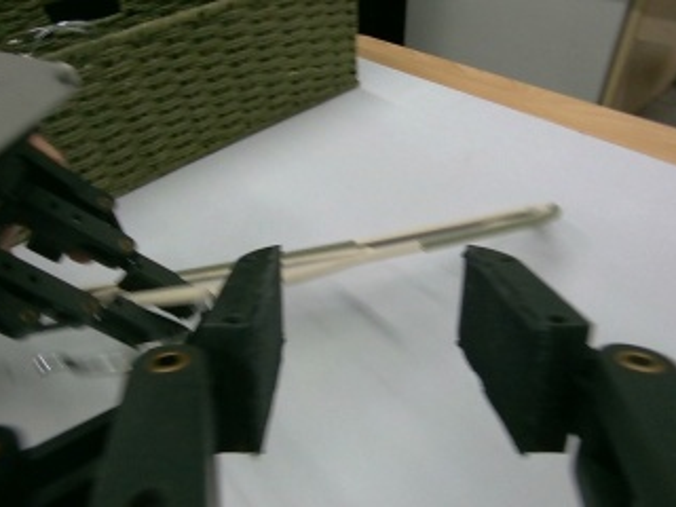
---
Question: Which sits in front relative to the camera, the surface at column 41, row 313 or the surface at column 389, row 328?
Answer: The surface at column 41, row 313

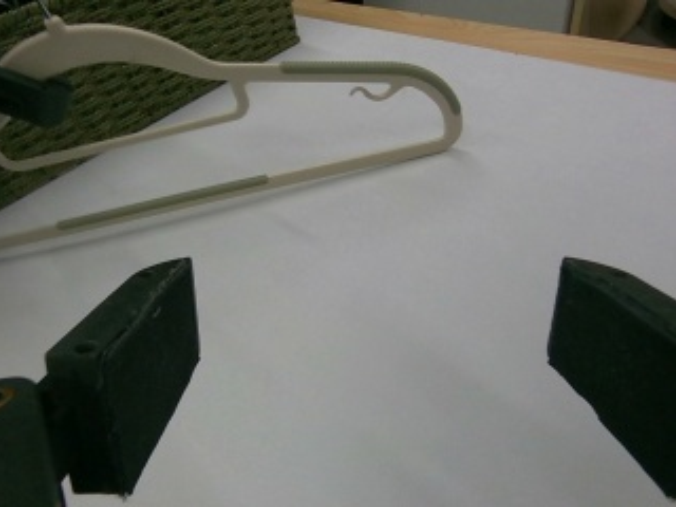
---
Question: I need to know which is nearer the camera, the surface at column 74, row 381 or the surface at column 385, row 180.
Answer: The surface at column 74, row 381

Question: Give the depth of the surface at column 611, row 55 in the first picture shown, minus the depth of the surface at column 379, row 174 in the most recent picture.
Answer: 37.9 inches

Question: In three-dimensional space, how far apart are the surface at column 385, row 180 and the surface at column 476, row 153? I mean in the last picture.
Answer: 2.6 inches

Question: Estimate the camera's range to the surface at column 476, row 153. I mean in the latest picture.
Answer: 12.2 inches

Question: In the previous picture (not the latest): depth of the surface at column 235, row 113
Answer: 16.5 inches

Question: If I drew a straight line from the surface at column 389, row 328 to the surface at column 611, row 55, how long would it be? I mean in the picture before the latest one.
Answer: 54.3 inches

